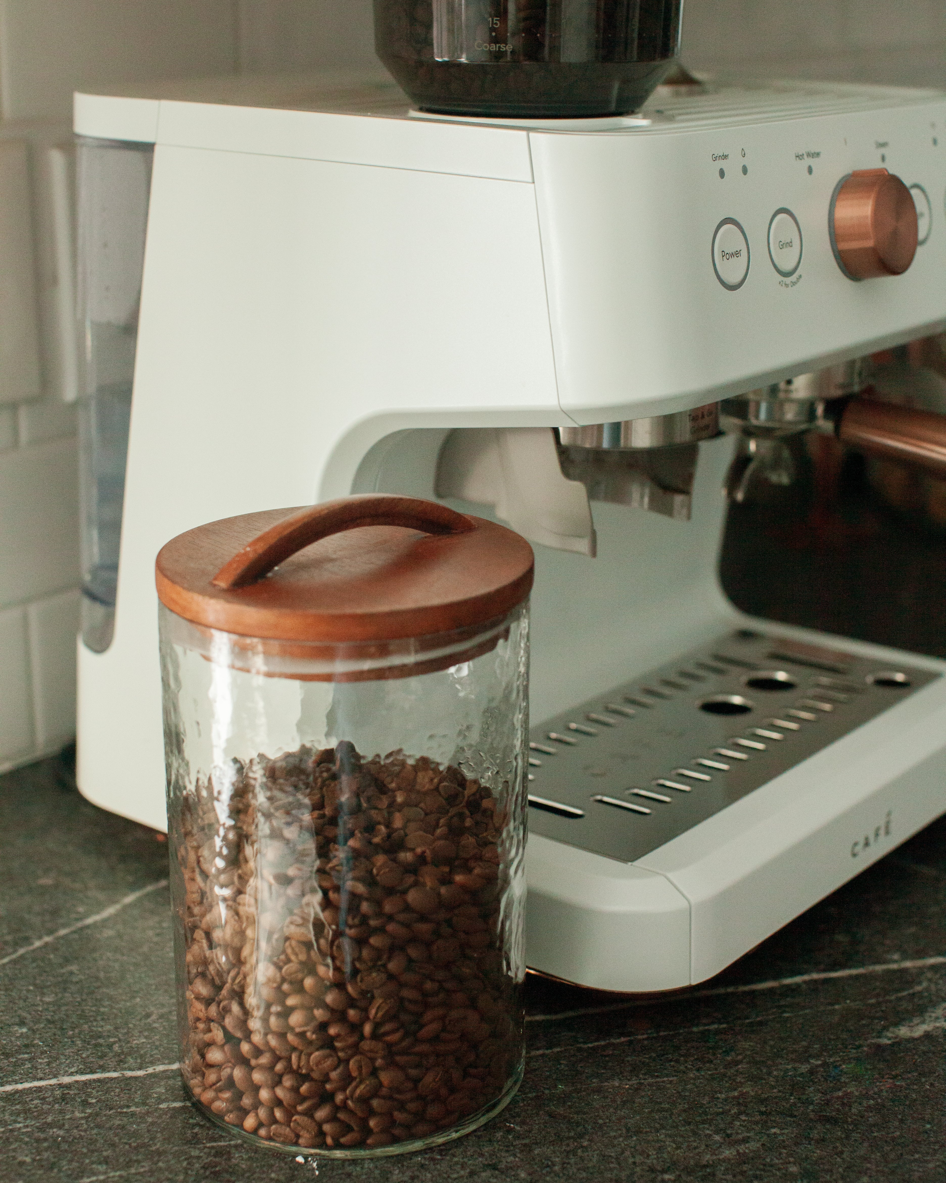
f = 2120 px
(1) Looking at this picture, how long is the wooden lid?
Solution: 12.4cm
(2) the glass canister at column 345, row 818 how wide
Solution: 11.7cm
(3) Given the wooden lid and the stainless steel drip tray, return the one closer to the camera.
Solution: the wooden lid
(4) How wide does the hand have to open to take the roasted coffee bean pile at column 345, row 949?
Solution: 10.7cm
